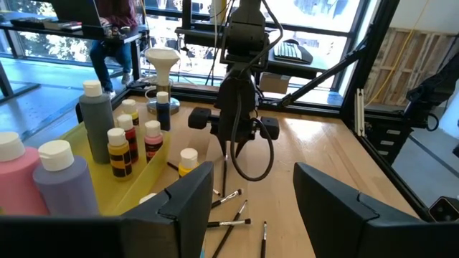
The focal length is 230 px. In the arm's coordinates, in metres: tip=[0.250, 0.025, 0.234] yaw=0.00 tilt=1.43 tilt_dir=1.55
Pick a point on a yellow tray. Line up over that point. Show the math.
Yellow tray: pixel (155, 175)
Where the gripper would land: below the image
Gap right in the image ≈ -0.128 m
Gap up in the image ≈ 0.253 m
Image right, in the arm's axes = (cos(yaw), sin(yaw)) = (cos(0.00), sin(0.00)) = (1.000, 0.000)
Image up, in the arm's axes = (-sin(yaw), cos(yaw)) = (0.000, 1.000)
Move = gap right × image right + gap up × image up = -0.128 × (1.000, 0.000) + 0.253 × (0.000, 1.000) = (-0.128, 0.253) m
New position = tip + move = (0.250, 0.025) + (-0.128, 0.253) = (0.122, 0.278) m
Length of the move = √((-0.128)² + 0.253²) = 0.284 m
Lined up already (within 0.02 m)? 0.284 ≥ 0.02, so no
